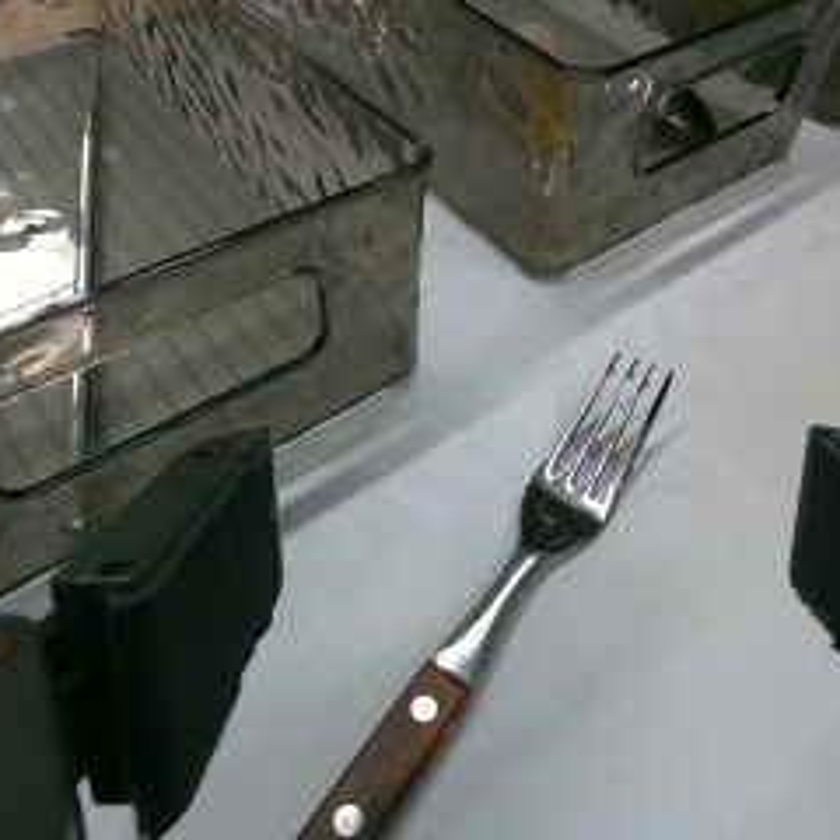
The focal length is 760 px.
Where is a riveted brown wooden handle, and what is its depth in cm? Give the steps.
Pixel: (411, 733)
Edge pixels: (362, 745), (408, 778)
Apparent span = sqrt((408 - 362)^2 + (778 - 745)^2) = 57 px
Physical span ≈ 1.2 cm
Distance from the camera = focal length * physical span / apparent span = 760 * 1.2 / 57 = 16.0 cm
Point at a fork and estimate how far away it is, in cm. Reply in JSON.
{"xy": [579, 481], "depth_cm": 21.5}
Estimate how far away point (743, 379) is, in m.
0.24
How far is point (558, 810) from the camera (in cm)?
16.3
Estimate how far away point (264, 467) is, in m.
0.09
